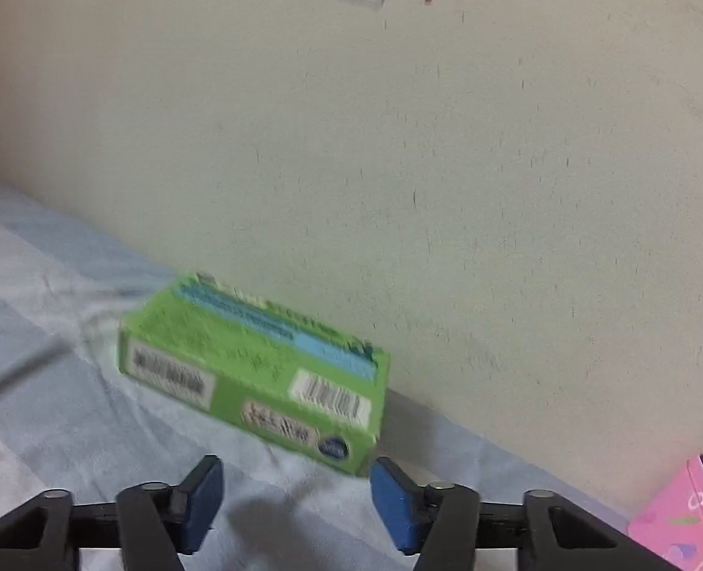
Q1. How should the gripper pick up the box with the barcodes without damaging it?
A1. Close the fingers gently on two opposite sides and use only enough force to lift it, so the box isn't crushed.

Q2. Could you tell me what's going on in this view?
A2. A green box with barcode labels rests on a pale blue and white cloth, next to a plain, scuffed wall. The gripper's two fingers reach in from the bottom of the view. Part of a pink patterned object shows at the right edge.

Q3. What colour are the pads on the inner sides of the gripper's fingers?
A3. The pads are blue.

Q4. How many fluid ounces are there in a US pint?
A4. 16 US fluid ounces

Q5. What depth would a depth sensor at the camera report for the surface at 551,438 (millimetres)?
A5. 273

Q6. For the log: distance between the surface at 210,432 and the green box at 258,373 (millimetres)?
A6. 35

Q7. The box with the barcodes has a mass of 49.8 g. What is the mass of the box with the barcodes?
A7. Its mass is 49.8 g.

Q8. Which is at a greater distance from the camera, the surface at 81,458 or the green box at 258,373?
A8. green box at 258,373

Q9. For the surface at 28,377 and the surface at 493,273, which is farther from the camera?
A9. surface at 493,273

